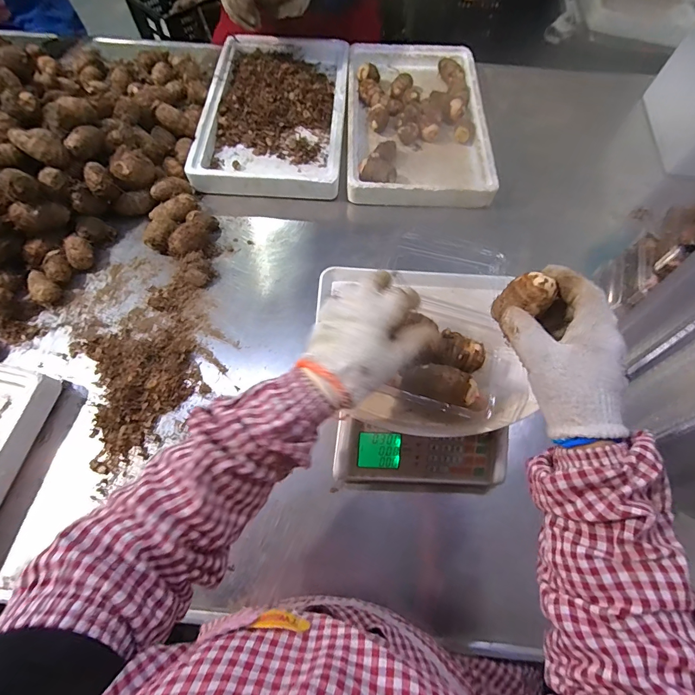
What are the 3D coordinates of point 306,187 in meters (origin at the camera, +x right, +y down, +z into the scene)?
(-0.082, -0.318, 0.724)

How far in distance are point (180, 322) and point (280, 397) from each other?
41.0cm

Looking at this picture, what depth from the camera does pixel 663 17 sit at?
1.052 m

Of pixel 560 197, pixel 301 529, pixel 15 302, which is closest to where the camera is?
pixel 301 529

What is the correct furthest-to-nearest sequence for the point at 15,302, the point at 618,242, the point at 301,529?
the point at 618,242 > the point at 15,302 > the point at 301,529

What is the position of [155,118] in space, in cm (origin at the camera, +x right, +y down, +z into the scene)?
(-39.9, -47.6, 75.5)

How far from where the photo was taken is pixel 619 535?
0.854ft

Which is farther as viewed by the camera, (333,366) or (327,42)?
(327,42)

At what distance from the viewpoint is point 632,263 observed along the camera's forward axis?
690 millimetres

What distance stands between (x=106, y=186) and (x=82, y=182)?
0.145 feet

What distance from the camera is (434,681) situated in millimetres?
222

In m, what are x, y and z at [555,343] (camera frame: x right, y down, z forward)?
(0.172, -0.003, 0.301)

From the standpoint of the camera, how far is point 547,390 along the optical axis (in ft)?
0.972

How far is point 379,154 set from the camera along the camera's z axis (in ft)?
2.502

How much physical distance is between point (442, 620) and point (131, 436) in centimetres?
62.3

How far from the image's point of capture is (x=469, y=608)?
64.7 centimetres

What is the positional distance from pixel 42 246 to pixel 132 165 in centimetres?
22.0

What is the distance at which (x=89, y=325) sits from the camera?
2.073 ft

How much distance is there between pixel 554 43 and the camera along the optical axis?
3.437 ft

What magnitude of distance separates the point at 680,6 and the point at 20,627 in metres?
1.830

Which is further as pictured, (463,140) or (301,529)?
(463,140)

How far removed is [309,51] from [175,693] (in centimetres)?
117.9

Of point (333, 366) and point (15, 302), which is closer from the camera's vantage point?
point (333, 366)
